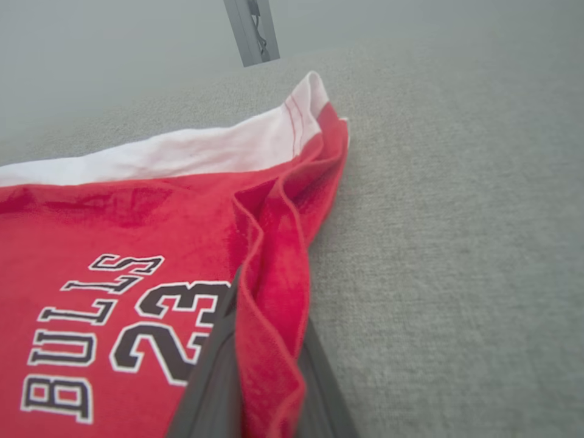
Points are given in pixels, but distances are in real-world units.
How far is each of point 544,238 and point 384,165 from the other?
0.06 meters

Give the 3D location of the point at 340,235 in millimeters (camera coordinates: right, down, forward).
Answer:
(17, 6, 109)

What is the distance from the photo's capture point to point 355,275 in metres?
0.10

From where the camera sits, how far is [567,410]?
66 millimetres

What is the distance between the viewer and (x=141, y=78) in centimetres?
56.9

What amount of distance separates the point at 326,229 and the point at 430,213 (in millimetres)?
36

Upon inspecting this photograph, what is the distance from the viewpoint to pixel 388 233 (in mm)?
106

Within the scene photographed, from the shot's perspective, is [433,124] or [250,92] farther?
[250,92]

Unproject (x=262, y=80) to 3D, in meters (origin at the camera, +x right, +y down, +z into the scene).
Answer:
(-0.023, -0.103, 0.231)

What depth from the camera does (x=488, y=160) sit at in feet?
0.40

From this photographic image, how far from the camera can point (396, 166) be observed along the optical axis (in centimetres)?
12.9

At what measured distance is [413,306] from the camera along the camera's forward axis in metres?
0.09

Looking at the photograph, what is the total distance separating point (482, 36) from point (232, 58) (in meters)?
0.44

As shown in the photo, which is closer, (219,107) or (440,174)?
(440,174)

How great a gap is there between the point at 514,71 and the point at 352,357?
6.88 inches

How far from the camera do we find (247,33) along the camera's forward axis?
53.1cm

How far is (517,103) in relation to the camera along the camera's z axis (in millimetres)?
147

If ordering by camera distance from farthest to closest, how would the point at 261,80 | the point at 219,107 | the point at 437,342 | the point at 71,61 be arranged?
the point at 71,61 → the point at 261,80 → the point at 219,107 → the point at 437,342

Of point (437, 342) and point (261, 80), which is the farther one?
point (261, 80)

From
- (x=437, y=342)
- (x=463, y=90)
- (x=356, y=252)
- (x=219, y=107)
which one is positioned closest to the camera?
(x=437, y=342)

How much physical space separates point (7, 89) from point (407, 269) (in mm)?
836

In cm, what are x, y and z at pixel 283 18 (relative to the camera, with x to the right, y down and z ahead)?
(-1.6, -33.2, 52.2)
